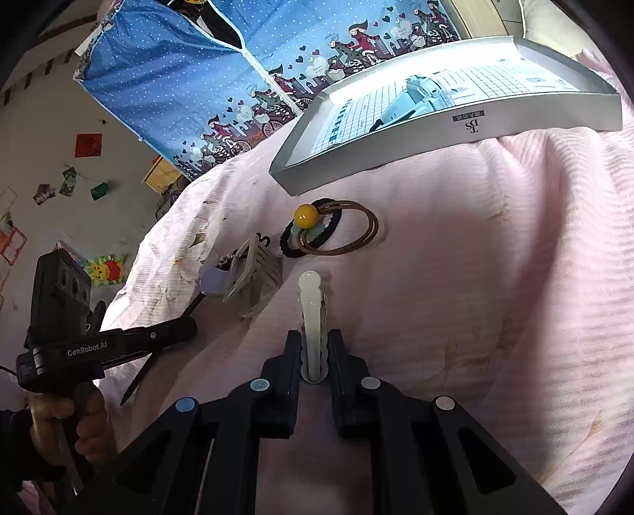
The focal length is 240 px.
Prompt: Locate a yellow bead and estimate the distance from the camera (mm).
Response: (306, 216), 175 mm

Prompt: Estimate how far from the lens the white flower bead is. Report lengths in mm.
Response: Not in the image.

